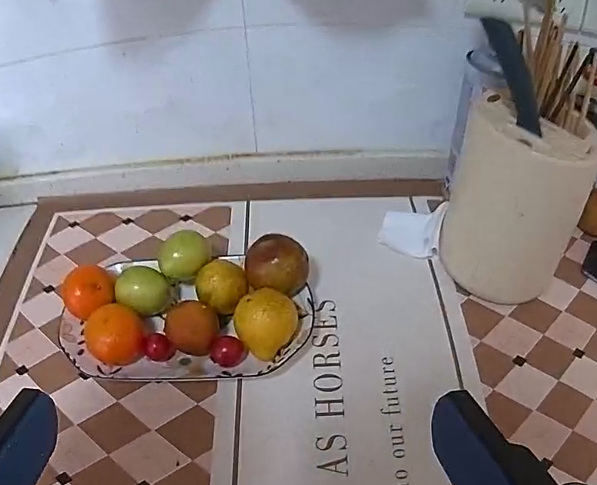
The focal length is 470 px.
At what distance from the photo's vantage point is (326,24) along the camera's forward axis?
517mm

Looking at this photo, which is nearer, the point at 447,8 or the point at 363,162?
the point at 447,8

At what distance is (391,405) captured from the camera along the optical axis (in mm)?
436

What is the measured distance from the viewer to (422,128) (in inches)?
24.78

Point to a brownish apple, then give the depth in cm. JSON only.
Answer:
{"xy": [277, 261], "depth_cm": 46.5}

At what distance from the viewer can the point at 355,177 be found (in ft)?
2.21

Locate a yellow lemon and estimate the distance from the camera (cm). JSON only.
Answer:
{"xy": [266, 322], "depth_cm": 43.5}

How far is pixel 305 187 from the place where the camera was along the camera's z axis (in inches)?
26.20

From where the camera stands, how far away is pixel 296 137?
633 mm

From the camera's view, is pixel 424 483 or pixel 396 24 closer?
pixel 424 483

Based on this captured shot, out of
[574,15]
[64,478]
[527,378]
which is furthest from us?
[574,15]

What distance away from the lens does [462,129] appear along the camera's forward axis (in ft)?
1.84

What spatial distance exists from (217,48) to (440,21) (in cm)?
27.4

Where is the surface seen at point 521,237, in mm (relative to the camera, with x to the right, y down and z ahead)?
(230, -6, 451)

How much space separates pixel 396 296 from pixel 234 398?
0.21 m

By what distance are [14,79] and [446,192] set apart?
60.5 centimetres

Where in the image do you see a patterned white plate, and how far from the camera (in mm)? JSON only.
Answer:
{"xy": [77, 350], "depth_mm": 451}

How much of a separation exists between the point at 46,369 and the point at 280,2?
491 mm

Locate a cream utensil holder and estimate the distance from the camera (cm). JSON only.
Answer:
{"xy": [518, 209], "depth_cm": 43.3}

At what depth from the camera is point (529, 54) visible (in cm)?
39.5

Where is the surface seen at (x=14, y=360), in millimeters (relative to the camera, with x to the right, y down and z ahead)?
(-323, 134, 460)
